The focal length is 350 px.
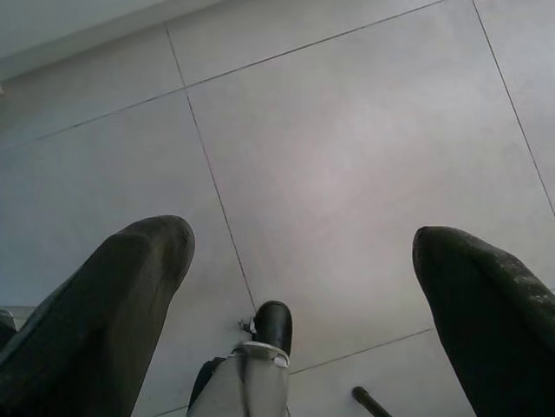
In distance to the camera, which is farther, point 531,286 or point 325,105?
point 325,105

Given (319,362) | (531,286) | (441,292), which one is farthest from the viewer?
(319,362)

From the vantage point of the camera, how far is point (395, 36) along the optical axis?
0.642 metres

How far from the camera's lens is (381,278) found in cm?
62.1

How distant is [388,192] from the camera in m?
0.630

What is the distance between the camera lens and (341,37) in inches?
25.44

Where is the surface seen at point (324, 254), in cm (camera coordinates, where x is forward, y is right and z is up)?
(62.8, 8.4, -8.8)

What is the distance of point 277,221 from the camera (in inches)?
24.99

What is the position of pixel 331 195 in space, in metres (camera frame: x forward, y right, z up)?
(0.633, 0.097, 0.017)

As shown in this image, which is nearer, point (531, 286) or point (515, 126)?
point (531, 286)

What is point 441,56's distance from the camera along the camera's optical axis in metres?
0.637

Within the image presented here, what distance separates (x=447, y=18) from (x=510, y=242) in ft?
1.381

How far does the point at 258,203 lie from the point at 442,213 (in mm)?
330

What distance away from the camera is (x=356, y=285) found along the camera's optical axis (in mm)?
621

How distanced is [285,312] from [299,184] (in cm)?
22.6

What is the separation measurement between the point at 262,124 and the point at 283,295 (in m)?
0.312

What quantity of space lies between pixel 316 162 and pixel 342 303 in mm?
254

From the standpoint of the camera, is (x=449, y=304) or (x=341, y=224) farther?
(x=341, y=224)

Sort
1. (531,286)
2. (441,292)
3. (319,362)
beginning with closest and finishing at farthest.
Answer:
(531,286)
(441,292)
(319,362)

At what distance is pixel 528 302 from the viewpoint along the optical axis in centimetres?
6.1

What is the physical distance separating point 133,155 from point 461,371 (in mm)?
673

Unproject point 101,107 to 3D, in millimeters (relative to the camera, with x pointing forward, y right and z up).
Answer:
(668, -336, 185)

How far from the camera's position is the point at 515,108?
623 mm
